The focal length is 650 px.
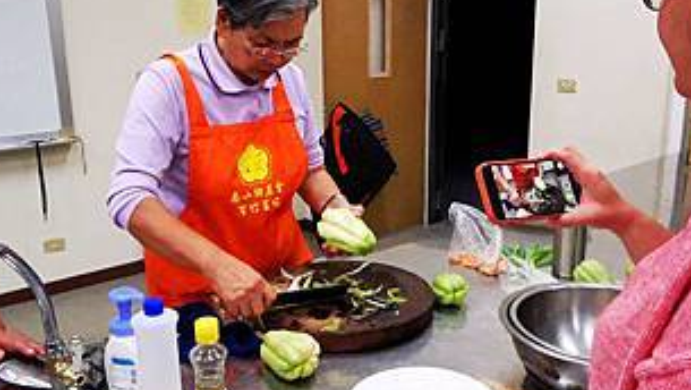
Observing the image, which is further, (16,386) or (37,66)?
(37,66)

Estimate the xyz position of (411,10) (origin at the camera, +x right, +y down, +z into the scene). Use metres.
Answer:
(0.49, -1.39, 4.89)

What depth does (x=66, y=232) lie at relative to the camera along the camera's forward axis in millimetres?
4178

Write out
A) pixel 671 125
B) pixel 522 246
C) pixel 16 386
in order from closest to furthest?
1. pixel 16 386
2. pixel 522 246
3. pixel 671 125

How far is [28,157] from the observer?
12.9 ft

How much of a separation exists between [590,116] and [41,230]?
3.49m

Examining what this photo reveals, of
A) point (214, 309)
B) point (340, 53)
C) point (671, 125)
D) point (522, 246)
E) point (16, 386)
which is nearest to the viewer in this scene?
point (16, 386)

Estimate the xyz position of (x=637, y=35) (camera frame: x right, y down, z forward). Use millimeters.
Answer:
(1706, -933, 3787)

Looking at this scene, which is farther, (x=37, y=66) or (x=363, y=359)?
(x=37, y=66)

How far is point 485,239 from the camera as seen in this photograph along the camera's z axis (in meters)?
1.92

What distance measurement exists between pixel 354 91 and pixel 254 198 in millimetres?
2982

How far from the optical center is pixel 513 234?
3006 millimetres

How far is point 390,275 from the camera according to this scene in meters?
1.68

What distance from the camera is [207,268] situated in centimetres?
142

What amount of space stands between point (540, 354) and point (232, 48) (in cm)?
105

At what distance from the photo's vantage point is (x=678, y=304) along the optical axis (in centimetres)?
62

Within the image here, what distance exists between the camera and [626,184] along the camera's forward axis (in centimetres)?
396

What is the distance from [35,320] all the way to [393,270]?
2936 mm

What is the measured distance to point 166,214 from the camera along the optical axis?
153 centimetres

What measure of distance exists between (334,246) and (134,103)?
0.63 meters

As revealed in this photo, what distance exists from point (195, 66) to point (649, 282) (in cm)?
132

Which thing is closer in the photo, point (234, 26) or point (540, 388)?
point (540, 388)

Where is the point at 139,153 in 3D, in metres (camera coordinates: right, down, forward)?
(-0.51, -0.10, 1.61)
